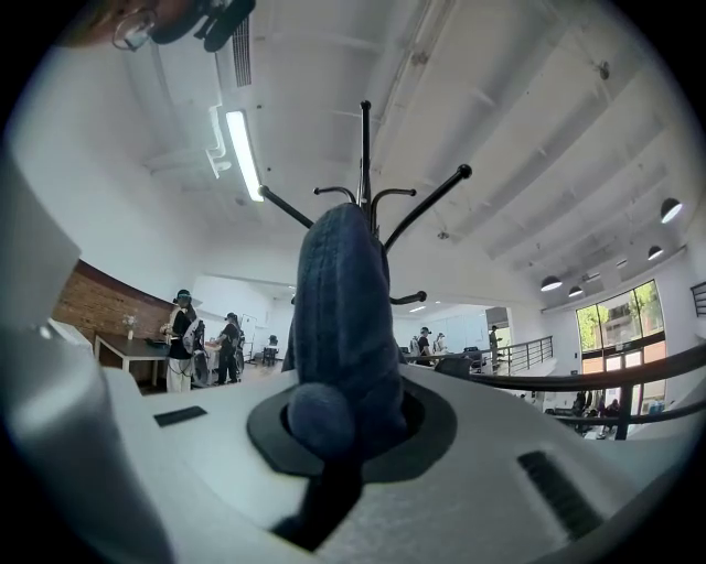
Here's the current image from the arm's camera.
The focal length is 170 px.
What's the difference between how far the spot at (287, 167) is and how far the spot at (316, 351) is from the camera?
roughly 1.96 m
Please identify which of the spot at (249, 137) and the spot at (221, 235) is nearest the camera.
the spot at (249, 137)
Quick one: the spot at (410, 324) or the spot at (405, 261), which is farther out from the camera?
the spot at (410, 324)
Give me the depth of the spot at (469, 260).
roughly 3.52 m
